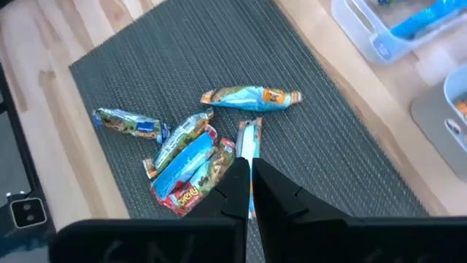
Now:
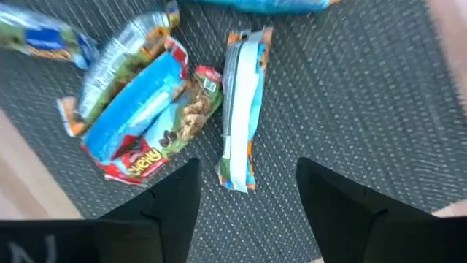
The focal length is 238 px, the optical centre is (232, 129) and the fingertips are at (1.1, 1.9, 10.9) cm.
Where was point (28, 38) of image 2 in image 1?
[138, 126]
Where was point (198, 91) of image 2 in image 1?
[221, 152]
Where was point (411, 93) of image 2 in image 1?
[352, 152]
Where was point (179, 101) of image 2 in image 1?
[211, 159]
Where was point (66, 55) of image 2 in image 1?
[153, 134]
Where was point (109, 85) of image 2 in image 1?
[173, 150]
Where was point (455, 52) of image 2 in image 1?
[372, 127]
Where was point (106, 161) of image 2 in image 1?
[164, 197]
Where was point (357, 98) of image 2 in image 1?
[318, 156]
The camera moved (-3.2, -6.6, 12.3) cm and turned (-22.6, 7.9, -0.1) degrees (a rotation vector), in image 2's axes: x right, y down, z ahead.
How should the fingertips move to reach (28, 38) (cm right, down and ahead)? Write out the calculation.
In image 1: (138, 126)
Lens distortion: small
Corrected for the turn = (138, 126) rotated by (22.6, -7.9, 0.1) degrees = (86, 22)
Shift in x = 86 - 28 = 58 px
Pixels from centre = 86 - 232 = -146 px
Depth = (focal length * move right - pixels from centre * move ahead) / shift = (238 * (-3.2) - (-146) * 12.3) / 58 = (-761.6 - (-1795.8)) / 58 = 1034.2 / 58 = 17.8 cm
Right of the camera ≈ -15.4 cm
Down from the camera ≈ -6.9 cm
Offset = (right, down, depth) - fingertips = (-15.4, -6.9, 17.8) - (1.1, 1.9, 10.9) = (-16.5, -8.8, 6.9) cm
Would closing now pinch that exact spot? no
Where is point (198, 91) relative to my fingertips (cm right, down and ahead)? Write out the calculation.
In image 1: (221, 152)
Lens distortion: small
Corrected for the turn = (221, 152) rotated by (22.6, -7.9, 0.1) degrees = (186, 55)
Shift in y = 55 - 91 = -36 px
Pixels from centre = 55 - 129 = -74 px
Depth = (focal length * move down - pixels from centre * move ahead) / shift = (238 * (-6.6) - (-74) * 12.3) / (-36) = (-1570.8 - (-910.2)) / (-36) = -660.6 / (-36) = 18.4 cm
Right of the camera = (x - centre x) * depth / focal length = (198 - 232) * 18.4 / 238 = -2.6 cm
Down from the camera = (y - centre y) * depth / focal length = (91 - 129) * 18.4 / 238 = -2.9 cm
Offset = (right, down, depth) - fingertips = (-2.6, -2.9, 18.4) - (1.1, 1.9, 10.9) = (-3.7, -4.8, 7.5) cm
Would closing now pinch that exact spot? no
